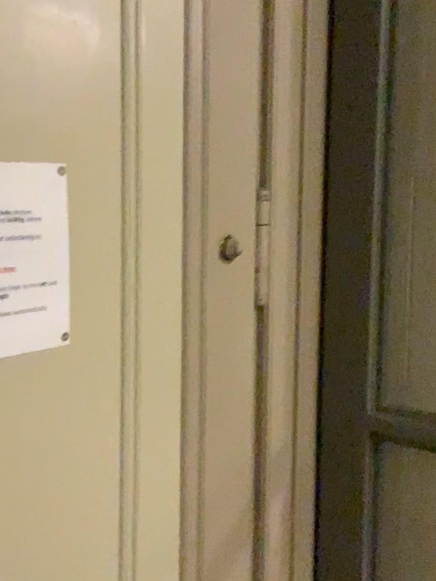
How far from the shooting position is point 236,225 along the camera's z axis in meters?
1.66

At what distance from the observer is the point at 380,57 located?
1.71 meters

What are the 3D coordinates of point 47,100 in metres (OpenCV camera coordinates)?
(-0.26, -0.29, 1.29)

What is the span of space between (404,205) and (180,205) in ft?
1.95

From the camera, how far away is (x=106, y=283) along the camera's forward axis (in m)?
1.41

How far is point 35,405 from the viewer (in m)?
1.33

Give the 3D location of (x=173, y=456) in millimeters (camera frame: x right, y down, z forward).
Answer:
(-84, 310, 1572)

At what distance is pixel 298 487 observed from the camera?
1892 mm

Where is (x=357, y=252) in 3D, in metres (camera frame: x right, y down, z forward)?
(0.31, -0.08, 1.81)

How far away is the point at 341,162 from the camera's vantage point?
1.80 meters

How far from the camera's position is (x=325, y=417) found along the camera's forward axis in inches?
74.3

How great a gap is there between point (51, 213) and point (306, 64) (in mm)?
736

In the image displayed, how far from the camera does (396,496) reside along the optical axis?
2026 millimetres

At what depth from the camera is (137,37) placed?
1393mm
